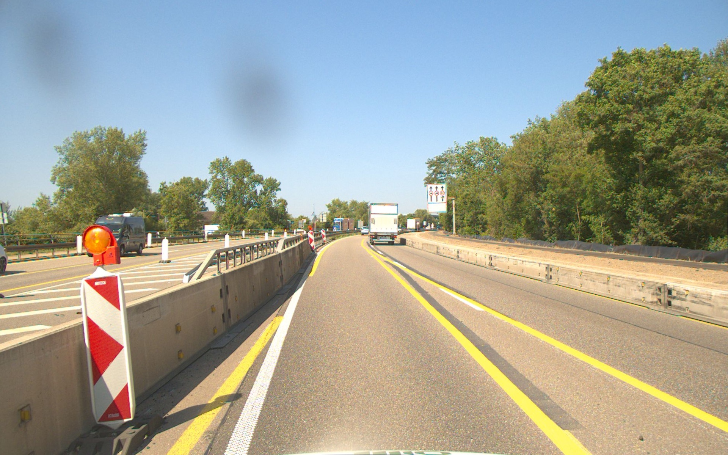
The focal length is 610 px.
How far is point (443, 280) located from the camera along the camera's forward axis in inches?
721

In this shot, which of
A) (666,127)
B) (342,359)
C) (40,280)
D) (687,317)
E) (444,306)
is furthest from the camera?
(666,127)

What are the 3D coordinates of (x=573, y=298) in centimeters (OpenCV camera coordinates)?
(449, 158, 1354)

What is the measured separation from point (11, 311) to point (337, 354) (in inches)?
420

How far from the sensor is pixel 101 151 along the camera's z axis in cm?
5987

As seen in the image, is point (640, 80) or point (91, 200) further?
point (91, 200)

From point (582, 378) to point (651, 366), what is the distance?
1.10 meters

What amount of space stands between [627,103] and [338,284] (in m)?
21.4

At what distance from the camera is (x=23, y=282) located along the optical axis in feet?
72.1

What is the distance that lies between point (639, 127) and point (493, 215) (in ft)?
124

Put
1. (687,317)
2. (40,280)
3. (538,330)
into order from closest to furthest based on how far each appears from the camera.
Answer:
1. (538,330)
2. (687,317)
3. (40,280)

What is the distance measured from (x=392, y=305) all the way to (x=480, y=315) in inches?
83.2

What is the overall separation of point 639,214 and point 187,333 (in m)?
30.2

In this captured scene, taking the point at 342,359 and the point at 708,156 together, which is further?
the point at 708,156

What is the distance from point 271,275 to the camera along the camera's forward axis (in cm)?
1315

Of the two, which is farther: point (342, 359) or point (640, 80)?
point (640, 80)

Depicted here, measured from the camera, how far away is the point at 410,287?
15779 millimetres

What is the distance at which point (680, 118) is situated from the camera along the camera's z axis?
95.2 feet

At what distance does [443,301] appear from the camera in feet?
42.4

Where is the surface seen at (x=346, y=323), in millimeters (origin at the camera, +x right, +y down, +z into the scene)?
(-374, 1521, 9837)

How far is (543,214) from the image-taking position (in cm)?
4694

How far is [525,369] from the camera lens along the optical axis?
667 centimetres

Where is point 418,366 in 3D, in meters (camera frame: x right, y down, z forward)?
(0.54, 1.54, 6.94)
